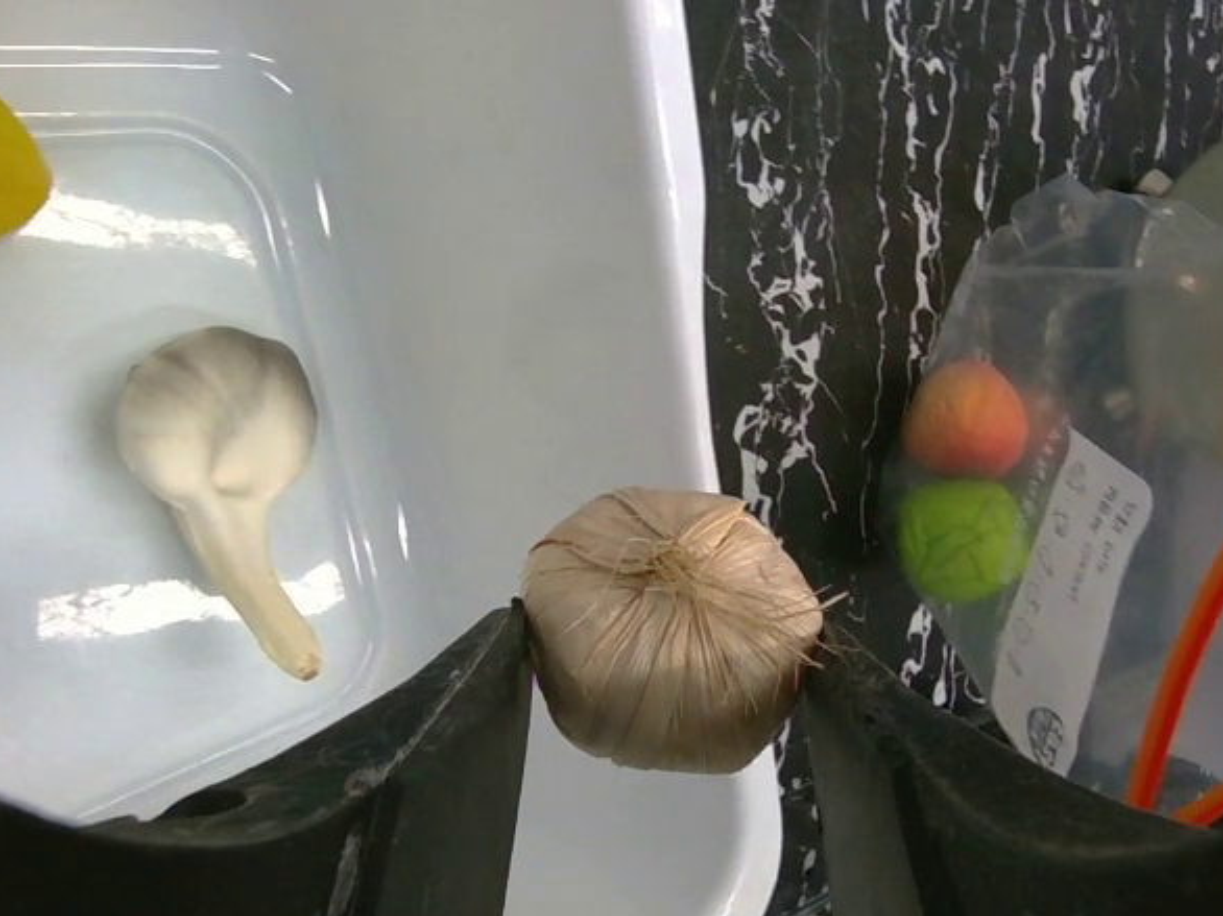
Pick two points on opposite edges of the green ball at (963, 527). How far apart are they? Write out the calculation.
Real size: about 5.7 cm
Opposite edges: (963, 480), (963, 601)
Size in pixels = 601 - 480 = 121 px
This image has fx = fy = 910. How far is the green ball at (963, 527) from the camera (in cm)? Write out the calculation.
Depth = focal length * real size / size in pixels = 910 * 5.7 / 121 = 42.9 cm
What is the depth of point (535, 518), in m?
0.282
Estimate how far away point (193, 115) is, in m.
0.265
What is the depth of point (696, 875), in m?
0.261
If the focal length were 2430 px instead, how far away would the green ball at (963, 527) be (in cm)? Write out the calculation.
Depth = focal length * real size / size in pixels = 2430 * 5.7 / 121 = 114.5 cm
